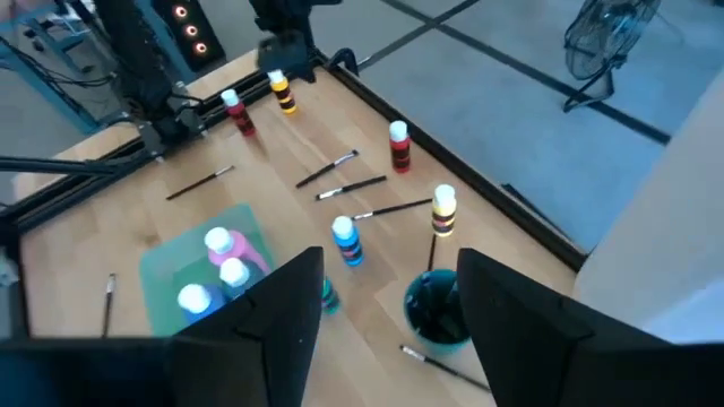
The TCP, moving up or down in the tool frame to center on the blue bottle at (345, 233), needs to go 16.1 centimetres down.
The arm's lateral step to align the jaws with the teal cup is 7.6 centimetres to the right.
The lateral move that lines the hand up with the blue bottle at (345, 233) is 3.1 centimetres to the left.
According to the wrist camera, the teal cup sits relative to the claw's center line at 21.9 centimetres down.
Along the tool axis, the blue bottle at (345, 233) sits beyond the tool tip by 35.4 centimetres.
